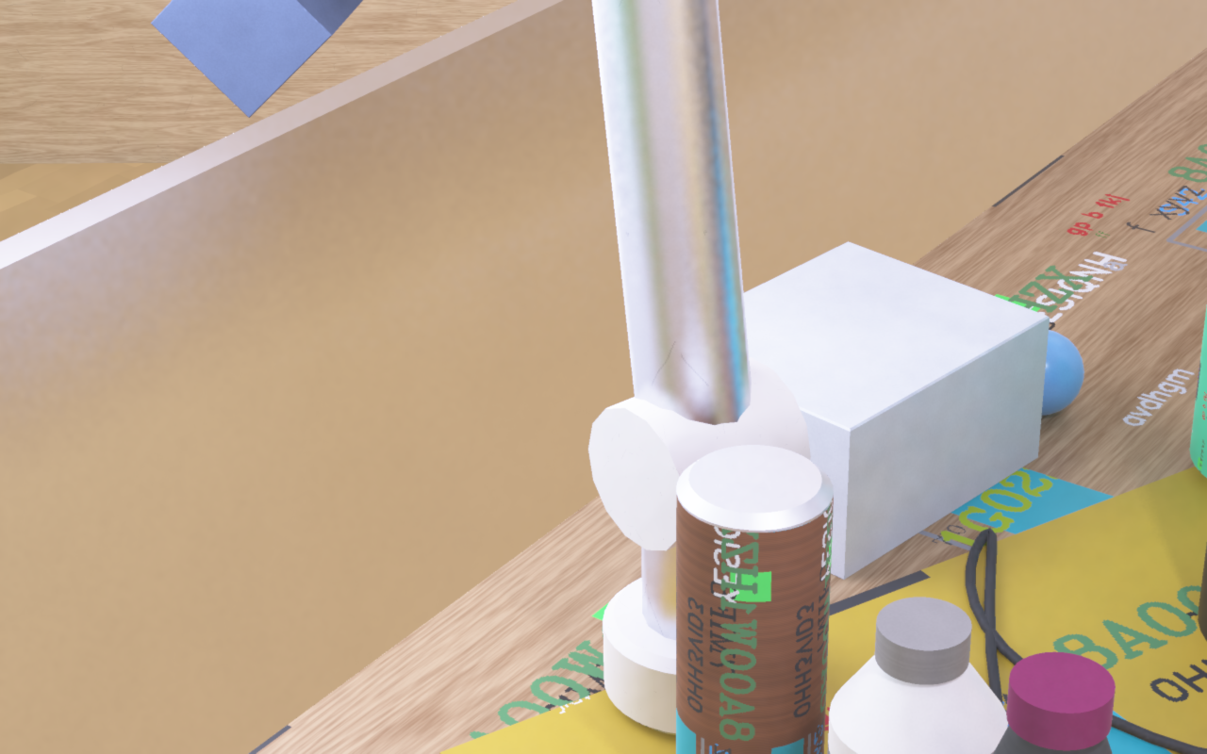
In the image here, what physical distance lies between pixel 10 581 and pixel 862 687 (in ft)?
1.460

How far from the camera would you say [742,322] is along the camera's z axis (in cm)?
85.8

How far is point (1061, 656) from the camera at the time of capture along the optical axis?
702 mm

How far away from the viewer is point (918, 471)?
1016mm

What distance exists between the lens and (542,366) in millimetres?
1360

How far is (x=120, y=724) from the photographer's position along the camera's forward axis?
1.142 metres

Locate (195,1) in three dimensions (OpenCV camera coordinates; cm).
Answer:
(-17.2, -15.9, 101.9)

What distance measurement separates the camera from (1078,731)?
68.1 cm

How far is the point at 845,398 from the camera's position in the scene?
99.0cm

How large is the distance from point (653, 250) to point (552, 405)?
549 mm

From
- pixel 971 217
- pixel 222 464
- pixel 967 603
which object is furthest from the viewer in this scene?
pixel 971 217

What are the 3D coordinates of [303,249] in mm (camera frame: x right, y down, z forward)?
(-144, -61, 1158)

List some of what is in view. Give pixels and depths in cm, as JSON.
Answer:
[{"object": "box", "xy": [901, 389], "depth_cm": 99.6}]

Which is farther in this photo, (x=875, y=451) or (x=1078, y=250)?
(x=1078, y=250)

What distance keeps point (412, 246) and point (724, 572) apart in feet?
1.534

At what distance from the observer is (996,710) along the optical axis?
77.2 cm

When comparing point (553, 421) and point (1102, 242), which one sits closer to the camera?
point (1102, 242)

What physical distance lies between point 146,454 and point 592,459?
11.77 inches
